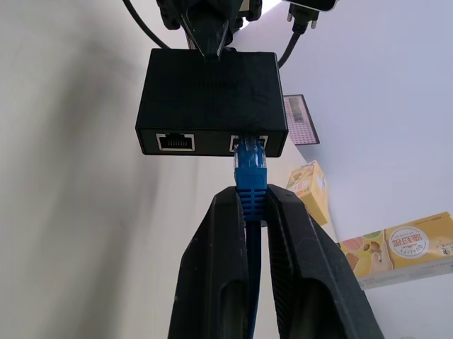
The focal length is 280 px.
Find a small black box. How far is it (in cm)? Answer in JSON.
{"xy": [199, 104], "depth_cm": 12.3}
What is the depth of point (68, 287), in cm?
14.5
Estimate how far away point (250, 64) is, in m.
0.138
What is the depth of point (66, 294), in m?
0.142
